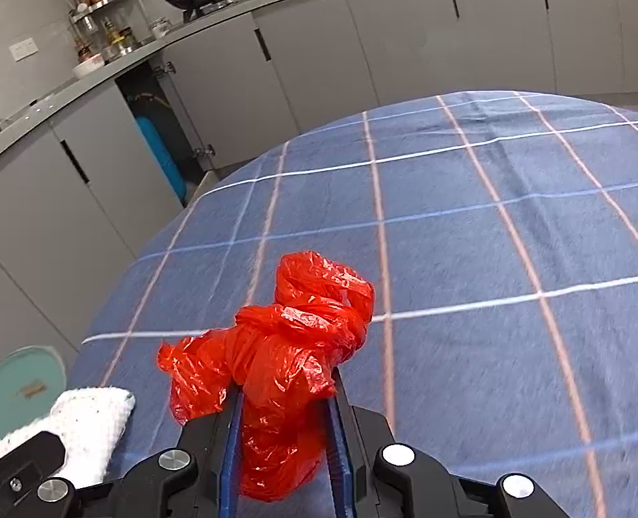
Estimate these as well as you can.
Point to the crumpled red plastic bag. Answer: (284, 357)
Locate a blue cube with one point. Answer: I can't answer that: there isn't a blue cube in the photo.
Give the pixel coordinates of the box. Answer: I can't spot any box.
Need the closer of pixel (378, 301) and the white towel to the camera. Reply in plain English. Answer: Looking at pixel (378, 301) and the white towel, what sits nearer the lens is the white towel.
